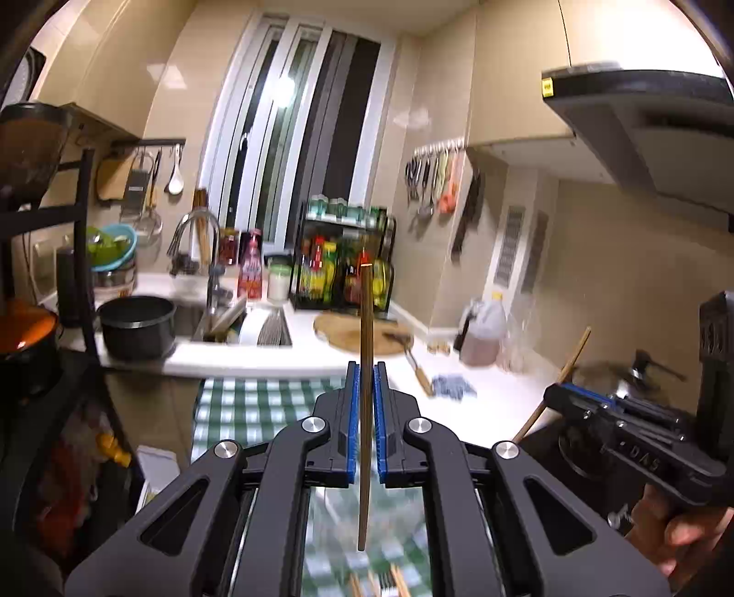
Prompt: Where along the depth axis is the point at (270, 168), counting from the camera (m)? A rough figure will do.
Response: 1.11 m

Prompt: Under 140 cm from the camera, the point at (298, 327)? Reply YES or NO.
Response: YES

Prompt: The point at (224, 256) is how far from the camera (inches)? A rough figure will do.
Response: 42 in

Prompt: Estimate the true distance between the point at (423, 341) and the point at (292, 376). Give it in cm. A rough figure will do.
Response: 48 cm

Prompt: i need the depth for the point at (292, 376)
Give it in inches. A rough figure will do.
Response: 27 in

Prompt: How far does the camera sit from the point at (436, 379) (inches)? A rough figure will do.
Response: 28 in

